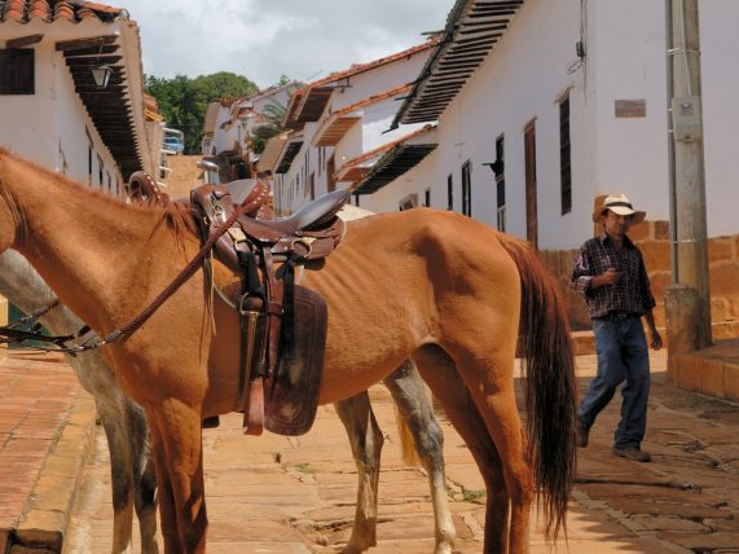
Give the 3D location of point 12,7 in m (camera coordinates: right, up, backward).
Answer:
(-4.68, 3.55, -16.77)

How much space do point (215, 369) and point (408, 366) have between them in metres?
1.48

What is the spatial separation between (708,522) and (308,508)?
2.03 metres

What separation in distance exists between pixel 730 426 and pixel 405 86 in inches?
844

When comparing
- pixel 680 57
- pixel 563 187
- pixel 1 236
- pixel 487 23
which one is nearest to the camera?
pixel 1 236

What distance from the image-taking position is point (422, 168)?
3297cm

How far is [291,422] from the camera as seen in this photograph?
4668 millimetres

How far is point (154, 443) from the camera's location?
4.50m

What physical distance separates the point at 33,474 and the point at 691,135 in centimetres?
802

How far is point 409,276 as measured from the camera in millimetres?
4973

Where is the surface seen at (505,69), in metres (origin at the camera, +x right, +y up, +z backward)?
(2.24, 3.45, -21.85)

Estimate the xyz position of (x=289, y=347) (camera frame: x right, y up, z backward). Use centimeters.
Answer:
(-28, -25, -461)

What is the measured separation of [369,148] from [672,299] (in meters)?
21.4

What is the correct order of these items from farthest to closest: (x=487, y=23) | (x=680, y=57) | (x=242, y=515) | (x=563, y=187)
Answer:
(x=487, y=23) → (x=563, y=187) → (x=680, y=57) → (x=242, y=515)

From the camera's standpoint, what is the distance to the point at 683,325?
12.9m

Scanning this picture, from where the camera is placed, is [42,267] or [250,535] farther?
[250,535]

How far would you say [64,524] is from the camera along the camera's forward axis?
19.6 feet

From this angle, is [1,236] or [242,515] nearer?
[1,236]

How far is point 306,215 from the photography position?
4779mm

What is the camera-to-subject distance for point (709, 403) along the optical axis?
11.4m

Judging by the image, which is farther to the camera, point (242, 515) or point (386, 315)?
point (242, 515)

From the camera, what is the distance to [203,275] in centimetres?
451

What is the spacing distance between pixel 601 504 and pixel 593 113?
977cm
